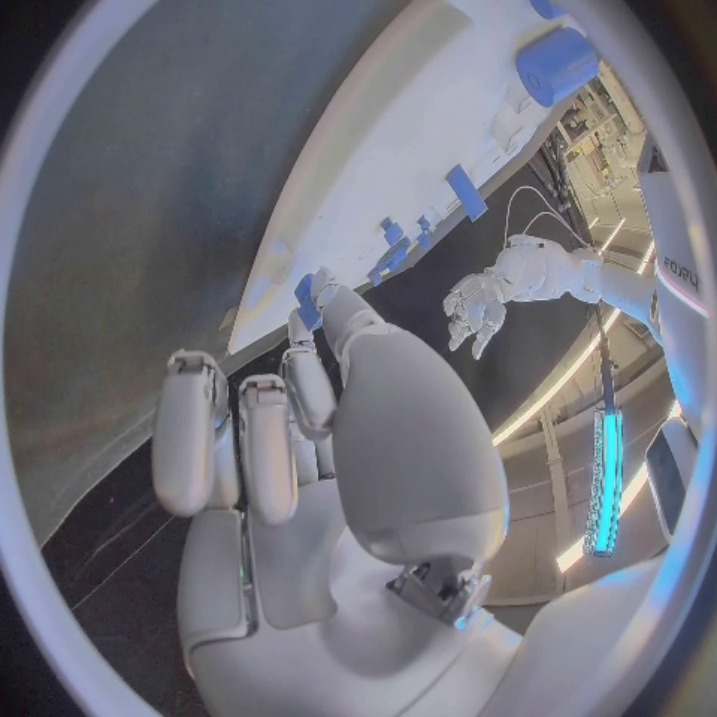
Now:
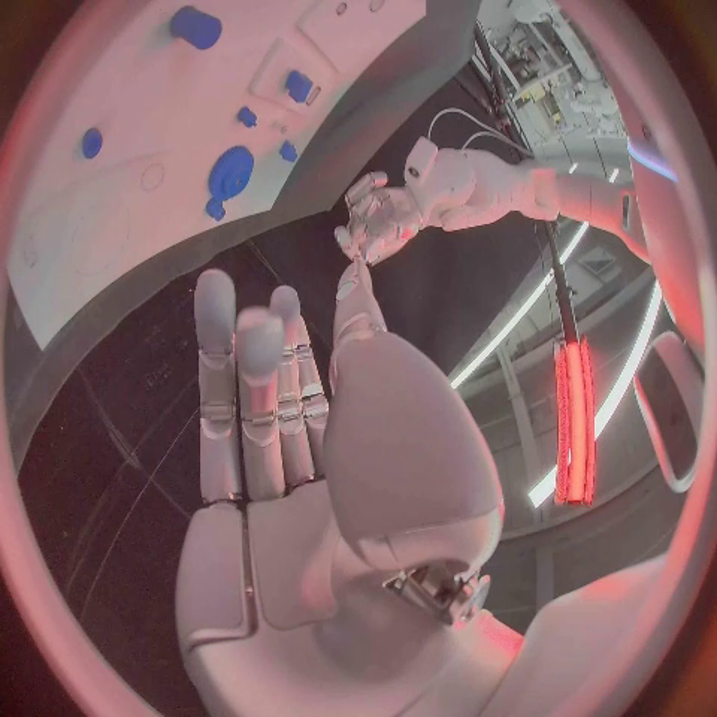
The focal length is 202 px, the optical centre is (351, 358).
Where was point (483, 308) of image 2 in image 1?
[532, 371]
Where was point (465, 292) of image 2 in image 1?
[517, 355]
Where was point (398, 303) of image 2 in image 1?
[457, 359]
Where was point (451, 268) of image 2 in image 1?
[507, 331]
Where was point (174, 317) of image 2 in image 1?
hidden
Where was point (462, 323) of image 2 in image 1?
[512, 384]
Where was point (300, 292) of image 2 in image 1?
hidden
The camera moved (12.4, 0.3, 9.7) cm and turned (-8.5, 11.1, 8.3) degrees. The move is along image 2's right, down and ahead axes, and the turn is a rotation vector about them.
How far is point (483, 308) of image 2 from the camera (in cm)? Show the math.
In image 1: (532, 371)
Lens distortion: too large to triangulate
Depth ~ 109.8 cm
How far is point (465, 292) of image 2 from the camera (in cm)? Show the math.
In image 1: (517, 355)
Lens distortion: too large to triangulate
Depth ~ 105.2 cm
